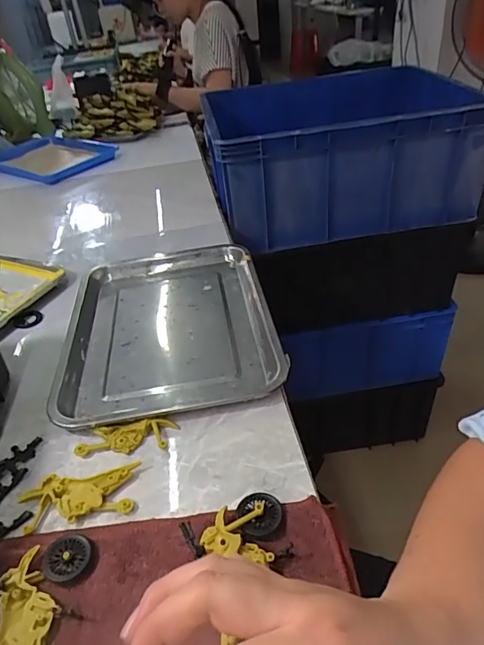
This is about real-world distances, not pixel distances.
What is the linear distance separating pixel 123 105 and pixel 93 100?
10.8 cm

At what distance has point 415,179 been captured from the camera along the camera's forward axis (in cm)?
91.8

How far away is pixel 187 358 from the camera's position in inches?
22.78

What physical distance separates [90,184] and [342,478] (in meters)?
1.07

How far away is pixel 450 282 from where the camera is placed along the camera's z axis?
1486 millimetres

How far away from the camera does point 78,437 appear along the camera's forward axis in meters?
0.49

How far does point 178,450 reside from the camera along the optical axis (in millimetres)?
464

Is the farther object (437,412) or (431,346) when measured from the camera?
(437,412)

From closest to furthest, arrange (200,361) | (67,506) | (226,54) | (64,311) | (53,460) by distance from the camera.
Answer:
(67,506) → (53,460) → (200,361) → (64,311) → (226,54)

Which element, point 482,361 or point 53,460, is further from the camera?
point 482,361

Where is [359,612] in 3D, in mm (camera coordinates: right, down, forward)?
(46, 113, 182)

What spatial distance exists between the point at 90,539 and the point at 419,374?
1.06 meters

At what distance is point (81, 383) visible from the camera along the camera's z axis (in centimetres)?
56.4

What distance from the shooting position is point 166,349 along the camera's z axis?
59.1cm

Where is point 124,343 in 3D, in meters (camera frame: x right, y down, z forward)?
(-0.155, 0.028, 0.618)

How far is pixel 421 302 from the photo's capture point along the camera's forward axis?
1.48 meters

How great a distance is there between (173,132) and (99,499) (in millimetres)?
1352

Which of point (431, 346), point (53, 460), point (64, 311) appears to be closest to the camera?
point (53, 460)

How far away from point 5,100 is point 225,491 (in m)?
1.63

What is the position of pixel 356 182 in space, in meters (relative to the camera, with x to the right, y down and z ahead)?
(0.221, -0.272, 0.908)

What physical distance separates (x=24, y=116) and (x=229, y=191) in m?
1.17

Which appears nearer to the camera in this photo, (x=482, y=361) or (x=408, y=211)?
(x=408, y=211)

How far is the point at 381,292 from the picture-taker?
4.614ft
